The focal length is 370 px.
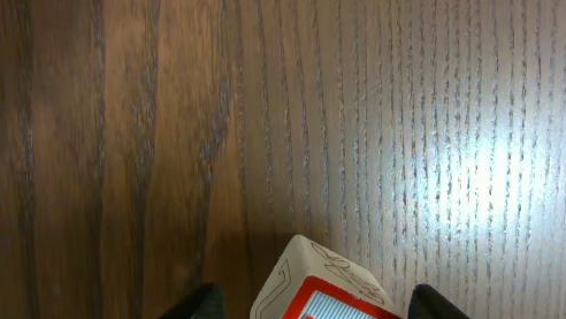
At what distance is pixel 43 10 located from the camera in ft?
0.34

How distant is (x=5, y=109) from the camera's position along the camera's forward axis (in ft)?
0.35

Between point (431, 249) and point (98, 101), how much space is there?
111 millimetres

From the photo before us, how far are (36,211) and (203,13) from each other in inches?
2.88

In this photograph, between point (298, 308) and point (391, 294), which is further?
point (391, 294)

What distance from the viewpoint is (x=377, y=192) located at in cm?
11.7

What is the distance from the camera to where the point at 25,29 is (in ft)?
0.34

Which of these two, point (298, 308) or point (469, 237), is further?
point (469, 237)

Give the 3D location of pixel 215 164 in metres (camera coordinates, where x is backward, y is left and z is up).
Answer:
(-0.112, 0.019, -0.001)

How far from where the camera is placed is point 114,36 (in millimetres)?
107

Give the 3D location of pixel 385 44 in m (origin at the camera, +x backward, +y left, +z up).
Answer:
(-0.111, -0.031, 0.035)

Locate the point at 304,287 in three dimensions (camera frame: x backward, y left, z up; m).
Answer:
(-0.085, -0.005, -0.030)

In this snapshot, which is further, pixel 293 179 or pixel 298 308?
pixel 293 179

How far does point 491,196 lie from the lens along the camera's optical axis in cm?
11.9

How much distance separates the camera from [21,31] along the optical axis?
0.10 metres

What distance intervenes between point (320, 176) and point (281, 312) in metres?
0.04

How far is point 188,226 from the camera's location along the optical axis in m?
0.11

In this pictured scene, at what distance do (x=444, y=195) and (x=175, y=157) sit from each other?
85 mm

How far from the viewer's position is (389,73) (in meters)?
0.11

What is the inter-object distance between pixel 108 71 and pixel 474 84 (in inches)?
4.29

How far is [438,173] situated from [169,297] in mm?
93
